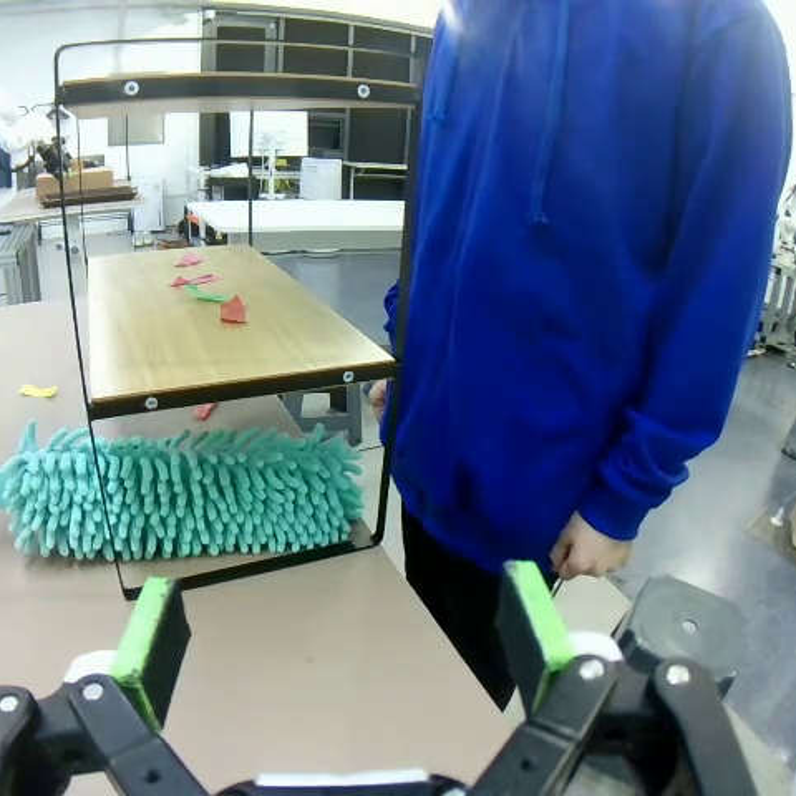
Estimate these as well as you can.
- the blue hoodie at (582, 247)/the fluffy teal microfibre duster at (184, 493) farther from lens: The fluffy teal microfibre duster.
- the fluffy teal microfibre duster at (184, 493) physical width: 10 centimetres.
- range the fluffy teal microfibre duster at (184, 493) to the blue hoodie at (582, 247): 34 centimetres.
